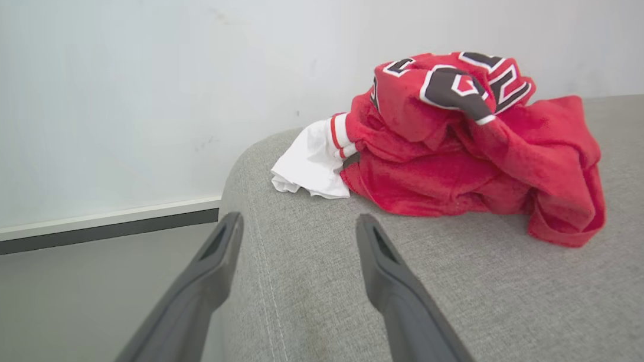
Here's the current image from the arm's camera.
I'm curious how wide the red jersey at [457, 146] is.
3.6 inches
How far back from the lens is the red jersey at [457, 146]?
6.9 inches
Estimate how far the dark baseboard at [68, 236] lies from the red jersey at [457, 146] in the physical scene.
29.4 inches
